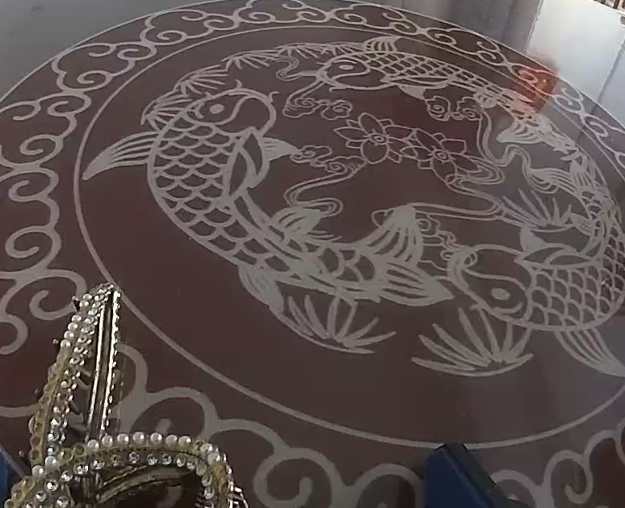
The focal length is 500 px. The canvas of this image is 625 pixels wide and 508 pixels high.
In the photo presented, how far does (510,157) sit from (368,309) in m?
0.12

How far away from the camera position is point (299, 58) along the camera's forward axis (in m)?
0.24

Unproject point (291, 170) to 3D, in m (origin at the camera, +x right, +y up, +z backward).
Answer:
(-0.007, 0.031, -0.185)

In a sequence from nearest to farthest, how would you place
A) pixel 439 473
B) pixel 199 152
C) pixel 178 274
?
1. pixel 439 473
2. pixel 178 274
3. pixel 199 152

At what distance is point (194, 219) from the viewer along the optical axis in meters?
0.16

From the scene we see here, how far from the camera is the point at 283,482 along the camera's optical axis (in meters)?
0.11

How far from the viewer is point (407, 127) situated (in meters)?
0.22

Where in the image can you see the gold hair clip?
(94,489)

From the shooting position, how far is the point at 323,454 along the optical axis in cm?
11.8

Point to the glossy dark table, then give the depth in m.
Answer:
(386, 13), 0.311 m

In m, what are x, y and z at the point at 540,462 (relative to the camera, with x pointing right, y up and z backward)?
(0.069, -0.056, -0.124)

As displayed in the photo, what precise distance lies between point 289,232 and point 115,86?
0.12m

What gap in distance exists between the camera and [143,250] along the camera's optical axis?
150 mm

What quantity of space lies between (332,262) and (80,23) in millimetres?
224

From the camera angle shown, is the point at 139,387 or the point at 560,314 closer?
the point at 139,387

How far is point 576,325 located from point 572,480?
0.06m

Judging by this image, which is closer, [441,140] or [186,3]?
[441,140]

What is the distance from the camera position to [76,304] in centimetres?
13.2

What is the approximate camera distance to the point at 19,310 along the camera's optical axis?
12.9 centimetres
